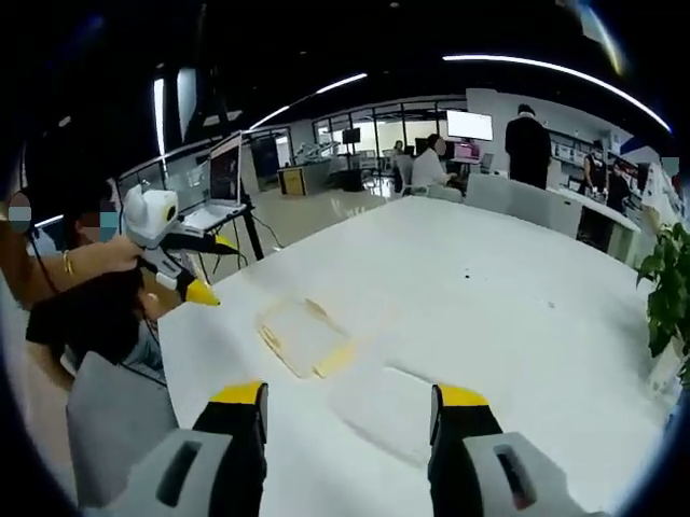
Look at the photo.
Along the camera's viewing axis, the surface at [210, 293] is 269 millimeters out.
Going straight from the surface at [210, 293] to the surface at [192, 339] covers 196 millimeters.
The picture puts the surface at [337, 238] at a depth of 690 millimeters.
